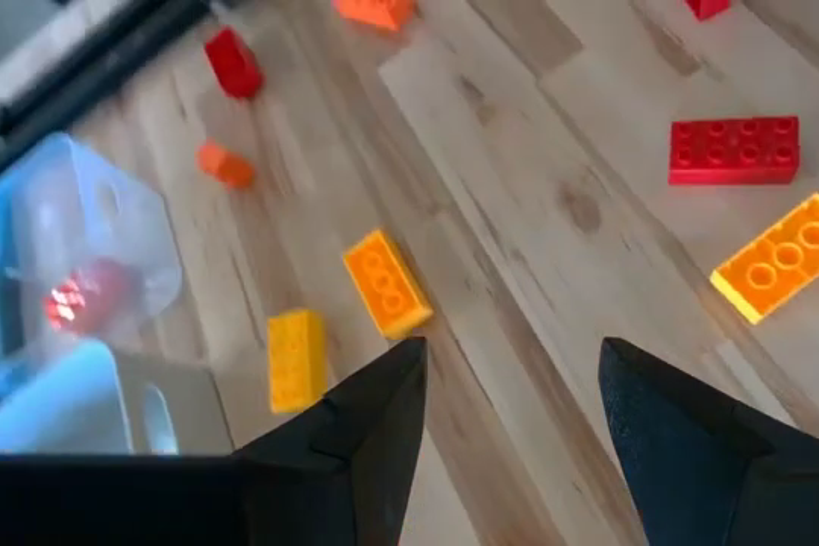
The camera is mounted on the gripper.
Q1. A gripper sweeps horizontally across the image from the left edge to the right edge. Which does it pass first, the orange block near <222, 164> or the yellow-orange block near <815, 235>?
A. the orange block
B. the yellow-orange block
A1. A

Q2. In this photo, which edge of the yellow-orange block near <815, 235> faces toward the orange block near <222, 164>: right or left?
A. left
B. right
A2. A

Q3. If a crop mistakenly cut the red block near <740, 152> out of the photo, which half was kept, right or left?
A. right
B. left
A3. B

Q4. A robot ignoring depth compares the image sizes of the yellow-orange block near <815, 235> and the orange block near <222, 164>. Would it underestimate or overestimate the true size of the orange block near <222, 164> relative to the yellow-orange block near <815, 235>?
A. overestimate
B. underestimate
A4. B

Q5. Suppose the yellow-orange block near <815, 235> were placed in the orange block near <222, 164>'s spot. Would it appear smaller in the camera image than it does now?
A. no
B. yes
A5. B

